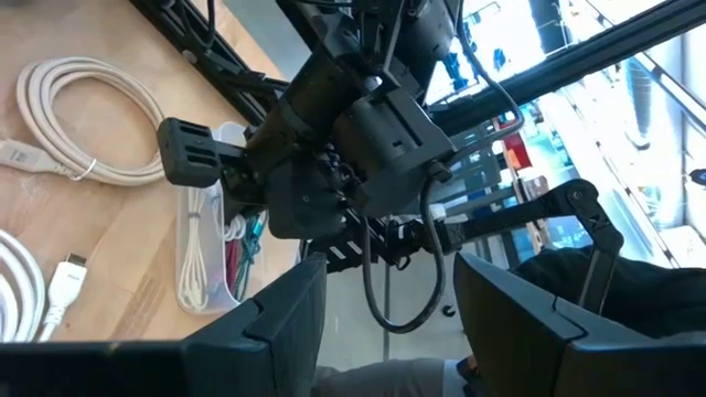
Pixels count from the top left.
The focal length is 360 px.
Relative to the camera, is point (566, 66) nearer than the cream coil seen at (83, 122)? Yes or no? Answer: No.
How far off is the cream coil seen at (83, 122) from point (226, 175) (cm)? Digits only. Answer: 15.8
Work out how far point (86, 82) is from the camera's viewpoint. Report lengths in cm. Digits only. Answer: 33.7
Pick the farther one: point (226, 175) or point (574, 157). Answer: point (574, 157)
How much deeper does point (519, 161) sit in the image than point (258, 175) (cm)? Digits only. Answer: 384.5
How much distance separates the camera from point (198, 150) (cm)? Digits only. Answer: 25.8
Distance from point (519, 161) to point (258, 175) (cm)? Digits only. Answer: 434.8
